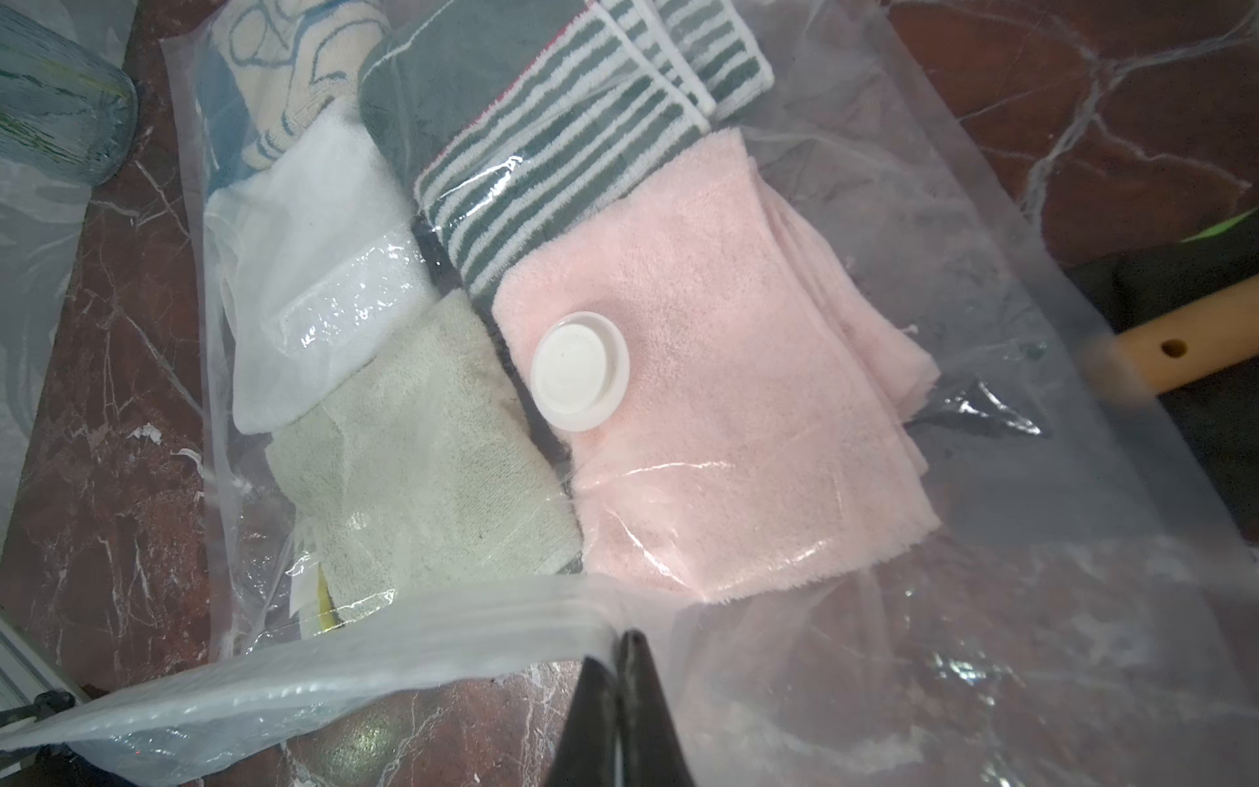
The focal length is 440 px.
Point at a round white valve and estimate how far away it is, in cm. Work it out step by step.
Position in the image: (581, 372)
Opposite edges: (556, 427), (604, 316)
Apparent size = √((604 − 556)² + (427 − 316)²) = 121 px
Real size ≈ 4.4 cm
Depth = focal length × real size ÷ apparent size = 440 × 4.4 ÷ 121 = 16.0 cm
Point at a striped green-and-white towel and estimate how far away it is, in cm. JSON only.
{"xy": [545, 170], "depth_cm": 21.8}
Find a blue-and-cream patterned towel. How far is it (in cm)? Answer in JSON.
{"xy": [285, 68], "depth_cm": 31.9}
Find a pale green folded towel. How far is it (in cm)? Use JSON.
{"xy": [423, 464], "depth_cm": 24.0}
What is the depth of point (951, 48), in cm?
21.2
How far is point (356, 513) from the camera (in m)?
0.27
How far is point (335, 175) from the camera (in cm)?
28.2
